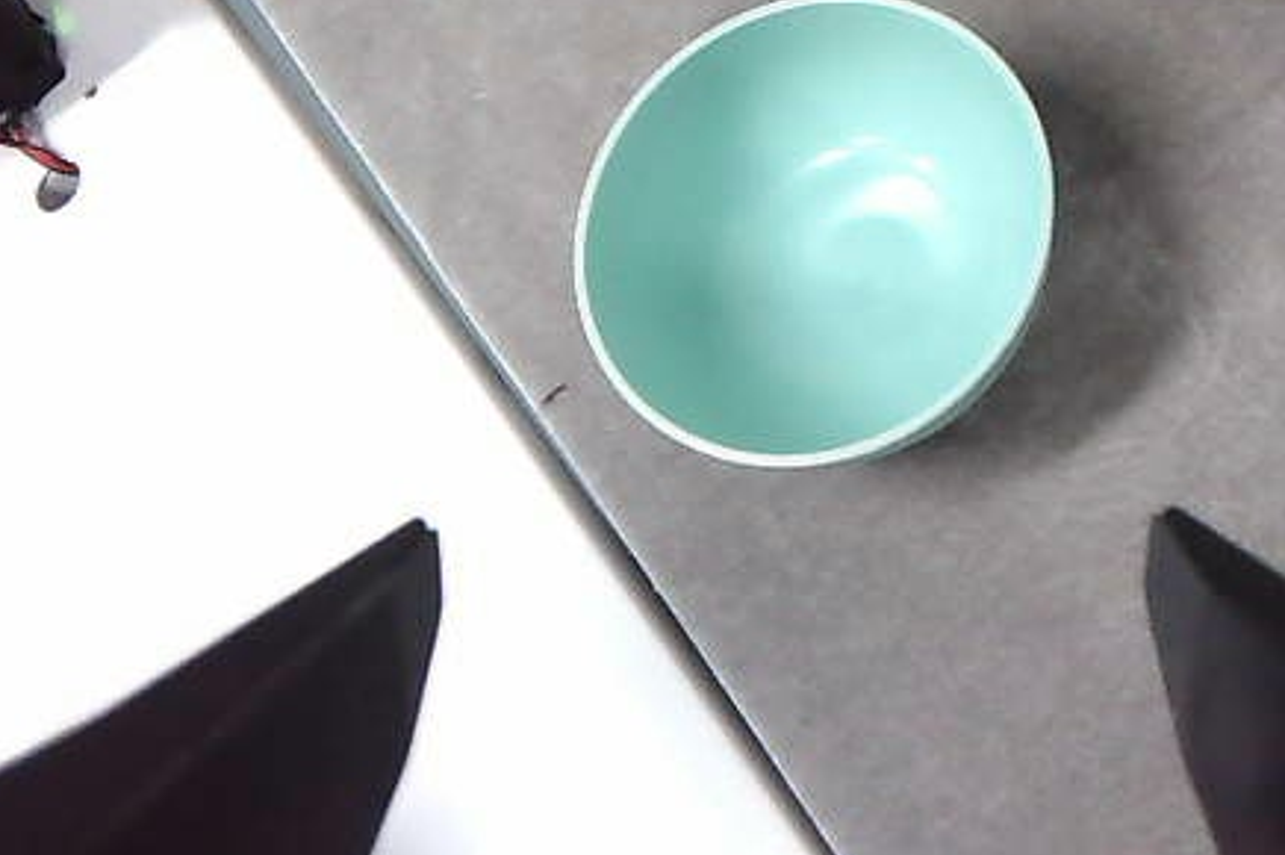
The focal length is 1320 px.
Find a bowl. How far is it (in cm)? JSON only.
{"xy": [814, 228], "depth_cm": 37.1}
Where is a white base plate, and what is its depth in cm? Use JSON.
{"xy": [181, 417], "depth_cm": 42.9}
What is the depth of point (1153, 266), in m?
0.34
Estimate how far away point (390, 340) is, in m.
0.41
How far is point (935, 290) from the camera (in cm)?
35.5
